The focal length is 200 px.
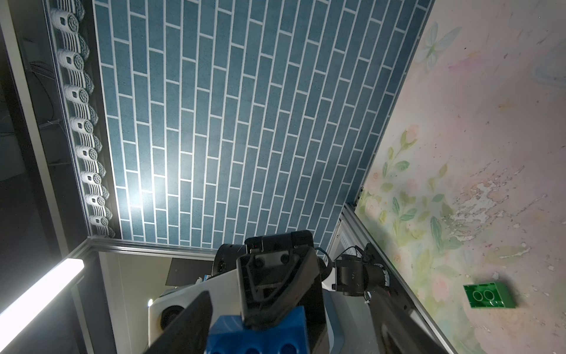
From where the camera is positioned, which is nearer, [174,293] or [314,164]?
[174,293]

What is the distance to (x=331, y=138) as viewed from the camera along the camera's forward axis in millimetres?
663

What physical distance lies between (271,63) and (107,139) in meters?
0.538

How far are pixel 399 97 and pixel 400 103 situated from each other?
0.070 feet

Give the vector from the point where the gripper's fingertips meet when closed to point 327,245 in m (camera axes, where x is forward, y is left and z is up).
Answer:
(0.763, -0.179, -0.200)

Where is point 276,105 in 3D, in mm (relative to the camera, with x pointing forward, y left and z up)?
(606, 28, 220)

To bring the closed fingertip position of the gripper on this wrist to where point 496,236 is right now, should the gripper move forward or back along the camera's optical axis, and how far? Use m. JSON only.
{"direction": "forward", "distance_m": 0.220}

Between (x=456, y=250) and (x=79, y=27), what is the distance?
0.960m

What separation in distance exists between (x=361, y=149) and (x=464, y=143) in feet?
1.043

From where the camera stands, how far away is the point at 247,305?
108 mm

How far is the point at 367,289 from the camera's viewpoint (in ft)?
1.619

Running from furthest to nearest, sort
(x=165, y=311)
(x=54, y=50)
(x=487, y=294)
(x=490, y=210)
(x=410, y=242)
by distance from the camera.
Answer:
(x=54, y=50), (x=410, y=242), (x=490, y=210), (x=487, y=294), (x=165, y=311)

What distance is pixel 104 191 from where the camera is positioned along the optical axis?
67.3 centimetres

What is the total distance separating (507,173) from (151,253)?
3.343 ft

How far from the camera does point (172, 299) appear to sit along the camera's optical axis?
14.2 centimetres

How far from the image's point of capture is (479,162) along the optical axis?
354 millimetres

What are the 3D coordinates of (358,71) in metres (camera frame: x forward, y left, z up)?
(0.588, -0.216, 0.307)

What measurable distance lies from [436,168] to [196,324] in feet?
1.683

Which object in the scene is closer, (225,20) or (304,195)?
(225,20)

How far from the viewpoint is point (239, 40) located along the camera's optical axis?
0.530 meters

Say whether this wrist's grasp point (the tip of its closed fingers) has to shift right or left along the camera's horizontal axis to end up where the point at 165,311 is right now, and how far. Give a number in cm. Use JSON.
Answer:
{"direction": "left", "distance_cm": 8.5}

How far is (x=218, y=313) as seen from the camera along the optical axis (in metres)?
0.143

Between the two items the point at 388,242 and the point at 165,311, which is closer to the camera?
the point at 165,311

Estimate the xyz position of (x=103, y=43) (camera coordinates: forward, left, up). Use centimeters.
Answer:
(50.7, 46.5, 33.3)

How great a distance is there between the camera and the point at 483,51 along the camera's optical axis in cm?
37.5

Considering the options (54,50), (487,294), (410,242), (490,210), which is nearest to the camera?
(487,294)

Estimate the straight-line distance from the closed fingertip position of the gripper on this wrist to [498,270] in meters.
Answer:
0.397
